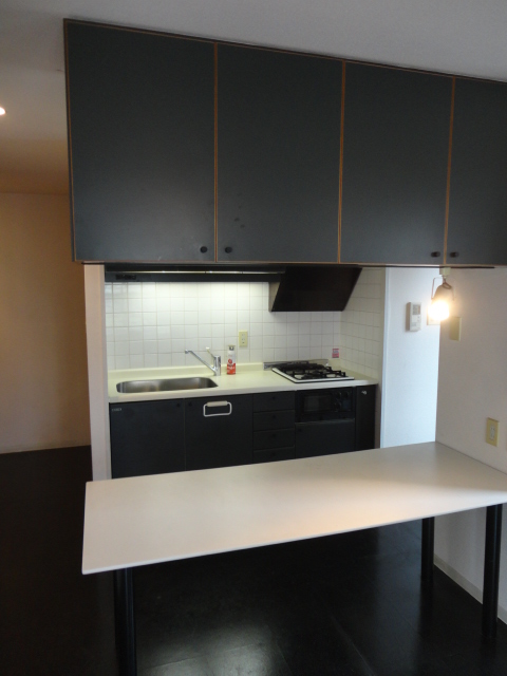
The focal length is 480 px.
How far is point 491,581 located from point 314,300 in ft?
8.31

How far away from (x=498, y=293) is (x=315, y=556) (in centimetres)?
182

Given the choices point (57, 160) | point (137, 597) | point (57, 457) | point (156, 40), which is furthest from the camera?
point (57, 457)

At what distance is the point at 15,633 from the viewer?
88.6 inches

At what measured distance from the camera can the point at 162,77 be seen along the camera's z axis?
1.67 metres

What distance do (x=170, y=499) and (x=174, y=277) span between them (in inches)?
87.0

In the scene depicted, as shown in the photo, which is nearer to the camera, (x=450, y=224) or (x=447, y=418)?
(x=450, y=224)

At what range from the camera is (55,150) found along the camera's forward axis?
311 centimetres

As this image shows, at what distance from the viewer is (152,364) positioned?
3.95 metres

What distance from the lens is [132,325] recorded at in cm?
387

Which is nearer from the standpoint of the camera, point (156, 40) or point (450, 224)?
point (156, 40)

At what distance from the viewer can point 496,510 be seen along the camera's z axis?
2057 millimetres

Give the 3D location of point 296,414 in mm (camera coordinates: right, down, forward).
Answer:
(331, 593, 3730)

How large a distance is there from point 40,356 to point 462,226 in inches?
159

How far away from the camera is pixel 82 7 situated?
4.97 feet

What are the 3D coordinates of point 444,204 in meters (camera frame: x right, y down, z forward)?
(0.82, -0.58, 2.08)

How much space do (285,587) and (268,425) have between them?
129cm

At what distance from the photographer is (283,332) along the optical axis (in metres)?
4.28

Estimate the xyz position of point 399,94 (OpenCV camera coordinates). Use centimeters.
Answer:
(60, -100, 197)

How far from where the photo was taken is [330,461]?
91.0 inches

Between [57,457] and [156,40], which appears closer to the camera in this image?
[156,40]

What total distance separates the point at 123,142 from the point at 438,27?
1.16 meters

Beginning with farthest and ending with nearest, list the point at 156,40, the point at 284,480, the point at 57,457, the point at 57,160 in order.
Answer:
the point at 57,457, the point at 57,160, the point at 284,480, the point at 156,40
